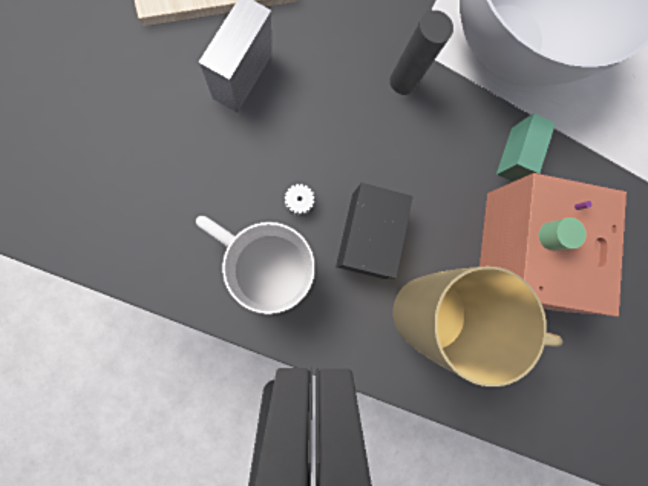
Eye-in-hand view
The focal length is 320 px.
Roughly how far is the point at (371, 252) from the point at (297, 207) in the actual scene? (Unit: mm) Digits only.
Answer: 82
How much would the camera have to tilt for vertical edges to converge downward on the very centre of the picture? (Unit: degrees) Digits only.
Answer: 11
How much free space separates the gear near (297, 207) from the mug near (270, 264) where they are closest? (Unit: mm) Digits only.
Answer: 25
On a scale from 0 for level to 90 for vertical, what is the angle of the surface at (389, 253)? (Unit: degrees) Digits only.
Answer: 0
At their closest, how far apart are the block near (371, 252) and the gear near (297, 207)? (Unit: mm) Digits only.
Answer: 37
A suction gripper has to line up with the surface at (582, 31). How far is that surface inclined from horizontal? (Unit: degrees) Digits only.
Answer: 50
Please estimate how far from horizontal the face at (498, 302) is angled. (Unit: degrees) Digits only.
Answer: 88
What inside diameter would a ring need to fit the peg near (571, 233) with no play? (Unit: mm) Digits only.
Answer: 25
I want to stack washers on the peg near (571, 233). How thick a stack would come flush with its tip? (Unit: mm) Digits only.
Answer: 18
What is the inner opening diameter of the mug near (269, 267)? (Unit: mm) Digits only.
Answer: 68
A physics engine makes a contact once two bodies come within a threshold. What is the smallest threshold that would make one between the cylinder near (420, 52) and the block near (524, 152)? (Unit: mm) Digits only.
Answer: 116
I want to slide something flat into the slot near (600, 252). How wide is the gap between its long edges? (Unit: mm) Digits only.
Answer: 12
